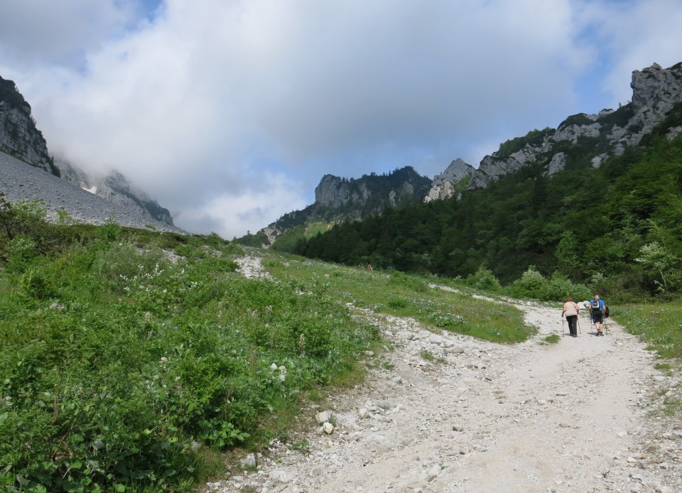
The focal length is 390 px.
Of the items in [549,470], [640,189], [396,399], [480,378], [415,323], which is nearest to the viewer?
[549,470]

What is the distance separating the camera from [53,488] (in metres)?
4.14

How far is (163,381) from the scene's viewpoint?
5.94 meters

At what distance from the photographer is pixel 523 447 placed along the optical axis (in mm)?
6504

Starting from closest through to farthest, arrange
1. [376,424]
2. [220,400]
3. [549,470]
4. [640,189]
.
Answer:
1. [549,470]
2. [220,400]
3. [376,424]
4. [640,189]

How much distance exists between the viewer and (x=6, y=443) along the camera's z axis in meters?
3.85

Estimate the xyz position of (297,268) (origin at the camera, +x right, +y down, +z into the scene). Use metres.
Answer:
(-4.05, 2.07, 35.78)

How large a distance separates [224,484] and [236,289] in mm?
11301

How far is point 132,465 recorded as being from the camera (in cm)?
491

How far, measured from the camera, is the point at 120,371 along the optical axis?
647cm

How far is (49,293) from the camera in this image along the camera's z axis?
500 inches

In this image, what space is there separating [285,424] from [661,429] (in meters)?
6.82

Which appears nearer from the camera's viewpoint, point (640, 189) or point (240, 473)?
point (240, 473)

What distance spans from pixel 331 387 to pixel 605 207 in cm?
6944

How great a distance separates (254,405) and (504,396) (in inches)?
251

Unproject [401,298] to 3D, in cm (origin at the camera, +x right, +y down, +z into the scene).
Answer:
(367, 311, 2330)

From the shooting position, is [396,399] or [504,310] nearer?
[396,399]

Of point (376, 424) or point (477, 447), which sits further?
point (376, 424)

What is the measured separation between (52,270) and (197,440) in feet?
44.3

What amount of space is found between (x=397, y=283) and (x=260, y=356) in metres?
25.2

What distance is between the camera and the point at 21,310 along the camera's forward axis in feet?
34.6

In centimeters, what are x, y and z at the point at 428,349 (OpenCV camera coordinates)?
(318, 376, 1412)

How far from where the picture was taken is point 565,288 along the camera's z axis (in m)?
42.3
